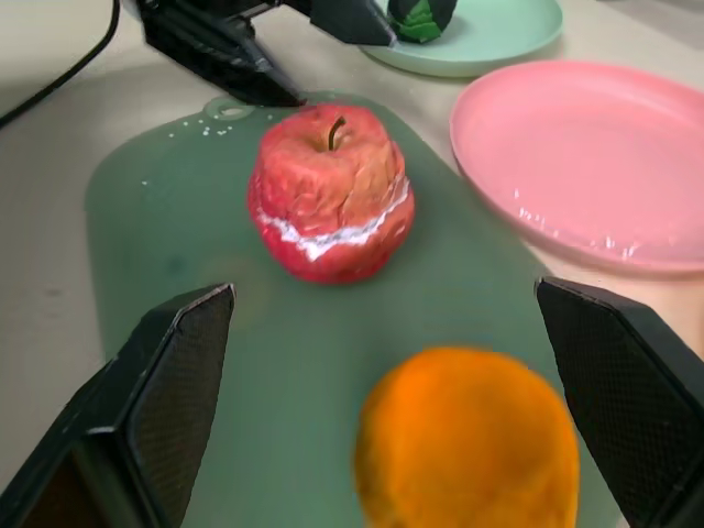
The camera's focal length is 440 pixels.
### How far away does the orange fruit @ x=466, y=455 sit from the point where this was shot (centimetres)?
11.8

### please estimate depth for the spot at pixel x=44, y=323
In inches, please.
8.1

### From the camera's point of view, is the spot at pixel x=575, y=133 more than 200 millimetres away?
Yep

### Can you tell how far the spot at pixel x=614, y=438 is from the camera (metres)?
0.073

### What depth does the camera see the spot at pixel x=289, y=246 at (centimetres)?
18.6

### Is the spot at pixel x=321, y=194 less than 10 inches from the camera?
Yep

